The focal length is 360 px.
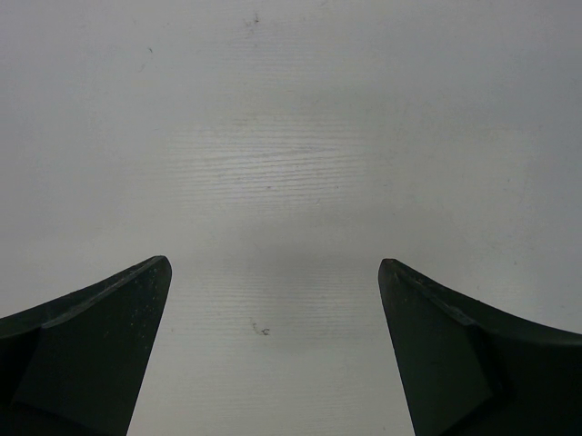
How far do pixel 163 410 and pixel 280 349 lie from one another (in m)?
0.124

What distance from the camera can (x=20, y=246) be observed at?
1.040ft

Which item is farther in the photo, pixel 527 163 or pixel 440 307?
pixel 527 163

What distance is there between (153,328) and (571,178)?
0.356 metres

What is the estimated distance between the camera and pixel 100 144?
310 millimetres

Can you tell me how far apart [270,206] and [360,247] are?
0.087 m

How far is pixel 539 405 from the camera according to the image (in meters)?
0.060

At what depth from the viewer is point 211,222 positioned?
313 millimetres

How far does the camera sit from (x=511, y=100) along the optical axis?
11.99 inches

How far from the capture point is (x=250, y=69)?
0.305 metres

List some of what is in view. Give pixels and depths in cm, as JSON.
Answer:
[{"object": "white table", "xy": [291, 136], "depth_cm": 30.8}]

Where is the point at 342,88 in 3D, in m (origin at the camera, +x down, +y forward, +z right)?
(-0.117, 0.305, 0.048)

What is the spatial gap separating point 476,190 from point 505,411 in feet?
0.916

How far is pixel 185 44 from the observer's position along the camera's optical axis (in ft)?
0.999

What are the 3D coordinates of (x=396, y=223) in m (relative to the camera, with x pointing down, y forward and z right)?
(0.000, 0.312, 0.096)

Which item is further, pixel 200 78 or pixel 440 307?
pixel 200 78

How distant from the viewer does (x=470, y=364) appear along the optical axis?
78mm
